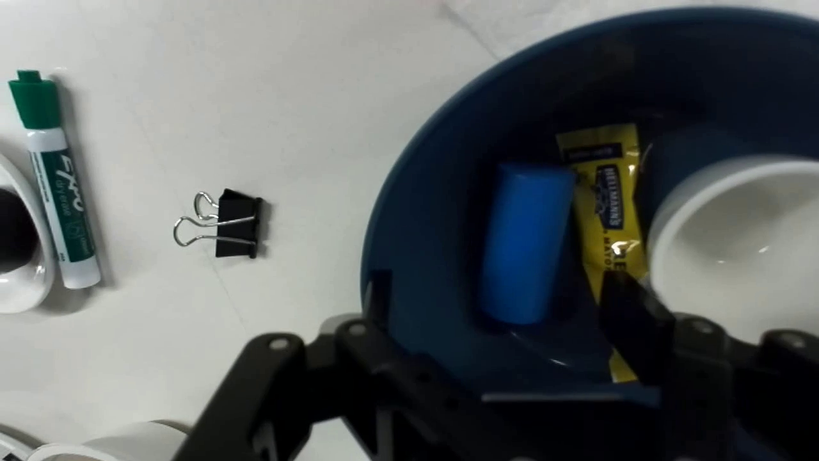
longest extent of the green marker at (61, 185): 120 mm.
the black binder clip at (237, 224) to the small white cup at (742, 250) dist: 223 mm.
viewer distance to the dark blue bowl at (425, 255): 184 mm.
